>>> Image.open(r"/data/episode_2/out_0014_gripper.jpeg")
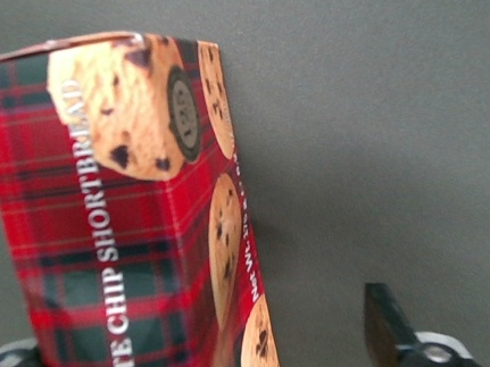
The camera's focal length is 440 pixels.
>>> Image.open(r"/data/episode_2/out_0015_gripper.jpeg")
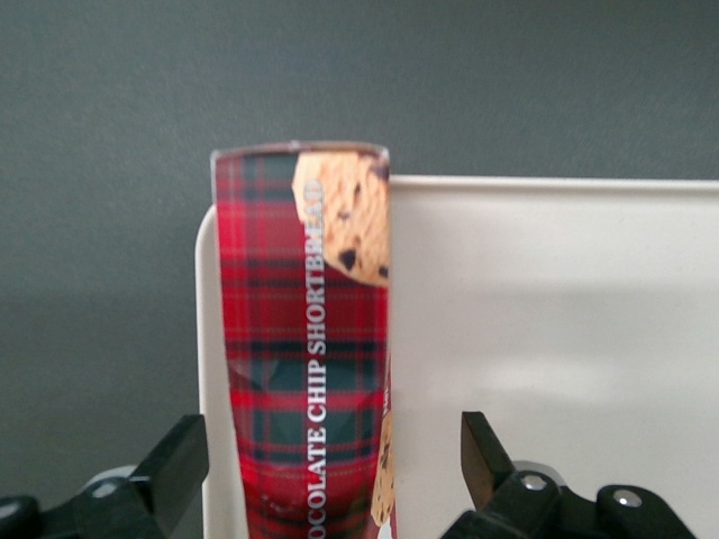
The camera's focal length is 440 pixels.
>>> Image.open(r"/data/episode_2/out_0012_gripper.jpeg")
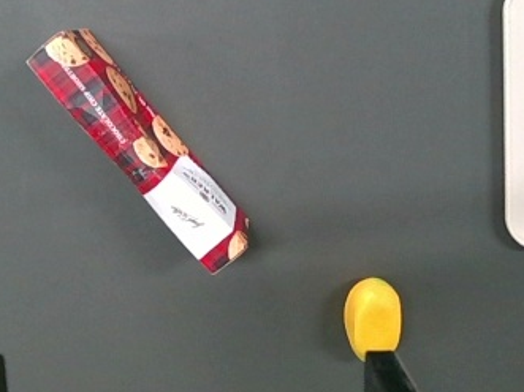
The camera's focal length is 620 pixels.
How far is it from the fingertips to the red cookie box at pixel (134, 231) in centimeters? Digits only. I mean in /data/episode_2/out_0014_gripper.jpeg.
7.8
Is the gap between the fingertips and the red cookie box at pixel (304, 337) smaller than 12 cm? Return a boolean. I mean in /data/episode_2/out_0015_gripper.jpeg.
True
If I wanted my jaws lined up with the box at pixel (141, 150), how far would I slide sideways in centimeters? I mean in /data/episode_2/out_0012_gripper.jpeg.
left by 5.5
